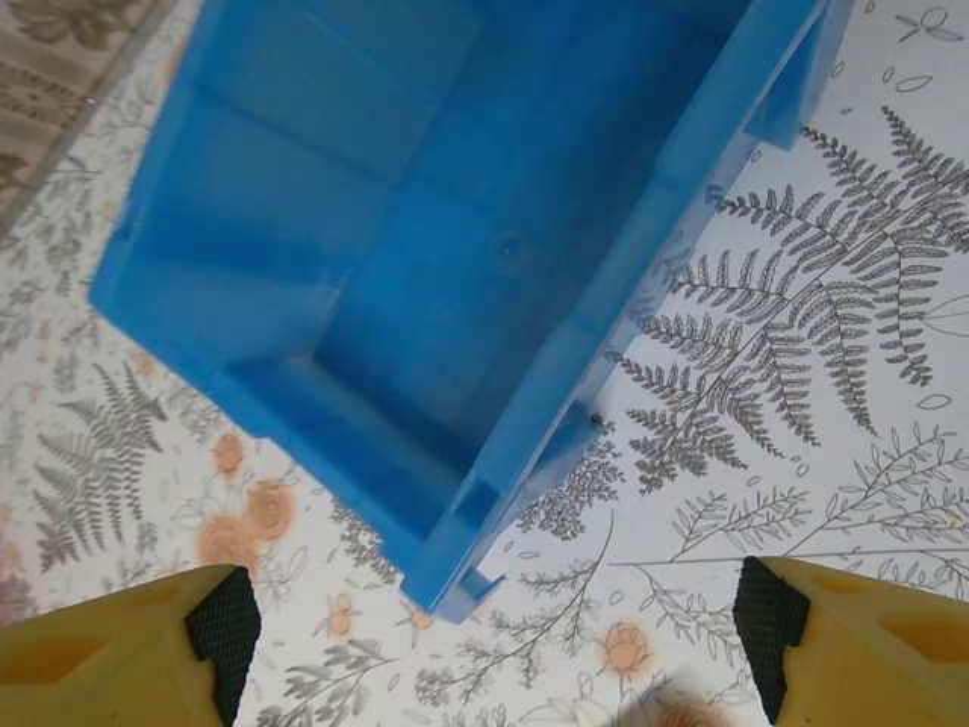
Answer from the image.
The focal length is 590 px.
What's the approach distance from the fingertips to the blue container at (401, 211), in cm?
20.5
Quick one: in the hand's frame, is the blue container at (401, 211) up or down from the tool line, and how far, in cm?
up: 2.0
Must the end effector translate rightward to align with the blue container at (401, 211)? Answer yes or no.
no
